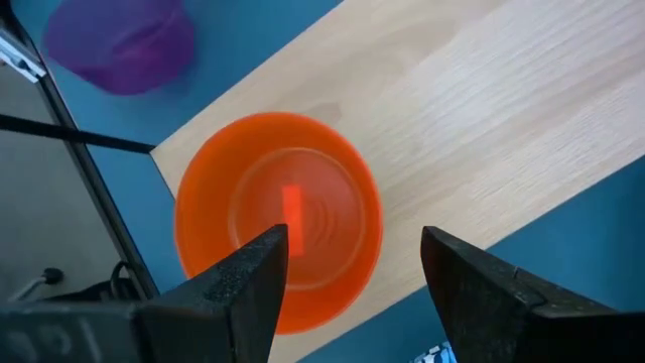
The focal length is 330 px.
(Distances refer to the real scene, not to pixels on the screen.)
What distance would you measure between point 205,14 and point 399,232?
0.867 feet

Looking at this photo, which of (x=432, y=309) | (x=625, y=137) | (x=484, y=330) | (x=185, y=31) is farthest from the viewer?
(x=185, y=31)

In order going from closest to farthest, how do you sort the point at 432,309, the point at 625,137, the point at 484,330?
1. the point at 484,330
2. the point at 625,137
3. the point at 432,309

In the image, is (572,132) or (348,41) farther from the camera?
(348,41)

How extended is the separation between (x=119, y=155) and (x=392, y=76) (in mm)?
268

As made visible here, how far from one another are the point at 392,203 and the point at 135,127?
0.255m

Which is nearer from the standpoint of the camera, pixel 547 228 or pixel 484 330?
pixel 484 330

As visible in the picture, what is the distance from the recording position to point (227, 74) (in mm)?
296

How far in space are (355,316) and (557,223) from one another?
0.501 ft

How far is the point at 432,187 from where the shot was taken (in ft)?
0.714

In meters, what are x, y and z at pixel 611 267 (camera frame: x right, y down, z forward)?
(0.189, 0.056, 0.213)

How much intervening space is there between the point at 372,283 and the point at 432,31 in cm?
17.9

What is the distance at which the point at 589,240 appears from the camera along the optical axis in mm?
216

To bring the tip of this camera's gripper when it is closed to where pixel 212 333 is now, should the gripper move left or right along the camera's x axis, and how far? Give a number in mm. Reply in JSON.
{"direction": "left", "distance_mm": 29}

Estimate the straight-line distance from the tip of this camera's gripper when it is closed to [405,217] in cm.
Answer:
12.0

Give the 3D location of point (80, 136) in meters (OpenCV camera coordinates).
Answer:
(-0.155, -0.029, 0.203)

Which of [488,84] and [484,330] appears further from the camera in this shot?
[488,84]

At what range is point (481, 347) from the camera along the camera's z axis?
0.073 meters

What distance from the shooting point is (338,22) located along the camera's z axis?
242mm

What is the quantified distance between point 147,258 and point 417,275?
245 millimetres

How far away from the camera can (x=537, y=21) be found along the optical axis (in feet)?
0.686

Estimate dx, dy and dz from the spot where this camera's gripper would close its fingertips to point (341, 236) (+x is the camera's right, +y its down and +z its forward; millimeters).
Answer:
(-2, 13, 81)

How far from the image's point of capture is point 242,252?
8.1 cm

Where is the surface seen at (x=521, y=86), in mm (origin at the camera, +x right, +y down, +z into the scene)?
(127, -63, 209)

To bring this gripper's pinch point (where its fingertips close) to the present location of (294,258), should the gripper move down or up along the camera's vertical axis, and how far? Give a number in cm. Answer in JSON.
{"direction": "down", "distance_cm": 2.7}

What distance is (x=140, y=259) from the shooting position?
1.003ft

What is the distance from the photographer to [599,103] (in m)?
0.197
